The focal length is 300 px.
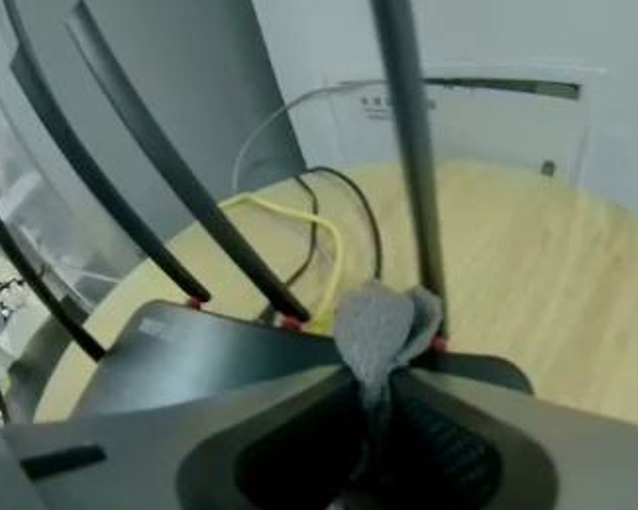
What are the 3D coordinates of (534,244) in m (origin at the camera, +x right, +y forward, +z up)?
(0.173, 0.199, 0.005)

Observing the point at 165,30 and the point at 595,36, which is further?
the point at 165,30

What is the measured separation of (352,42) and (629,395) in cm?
43.0

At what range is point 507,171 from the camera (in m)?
0.269

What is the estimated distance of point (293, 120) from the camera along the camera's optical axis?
1.528 feet

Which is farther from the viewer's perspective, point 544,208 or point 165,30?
point 165,30

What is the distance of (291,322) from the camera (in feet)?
0.585

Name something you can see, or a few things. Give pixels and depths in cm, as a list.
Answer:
- router (197, 340): 18.1 cm
- small grey cloth (381, 340): 10.3 cm

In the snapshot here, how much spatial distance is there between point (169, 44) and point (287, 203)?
0.346 metres

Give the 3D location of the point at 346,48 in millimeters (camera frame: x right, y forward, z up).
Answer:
(26, 322, 261)

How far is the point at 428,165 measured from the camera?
7.8 centimetres

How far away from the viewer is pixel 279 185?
1.229 ft

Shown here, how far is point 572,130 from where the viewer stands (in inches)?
8.30

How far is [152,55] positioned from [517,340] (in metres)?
0.558

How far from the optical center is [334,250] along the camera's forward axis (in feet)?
0.850

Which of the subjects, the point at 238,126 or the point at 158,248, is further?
the point at 238,126

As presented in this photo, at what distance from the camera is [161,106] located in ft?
1.345

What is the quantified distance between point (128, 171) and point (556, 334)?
497 millimetres
